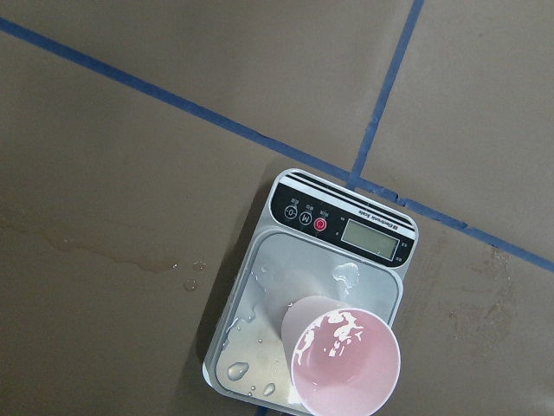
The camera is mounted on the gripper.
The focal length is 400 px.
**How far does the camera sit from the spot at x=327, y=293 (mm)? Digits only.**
350

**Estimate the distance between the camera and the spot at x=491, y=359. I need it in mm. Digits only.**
421

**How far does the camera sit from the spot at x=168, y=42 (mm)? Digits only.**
354

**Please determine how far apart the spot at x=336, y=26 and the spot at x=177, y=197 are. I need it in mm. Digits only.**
217

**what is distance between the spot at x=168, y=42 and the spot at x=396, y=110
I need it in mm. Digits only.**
221

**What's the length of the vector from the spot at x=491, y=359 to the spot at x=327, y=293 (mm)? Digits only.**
211

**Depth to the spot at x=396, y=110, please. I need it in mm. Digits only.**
393

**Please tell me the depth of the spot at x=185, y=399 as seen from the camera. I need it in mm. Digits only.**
366

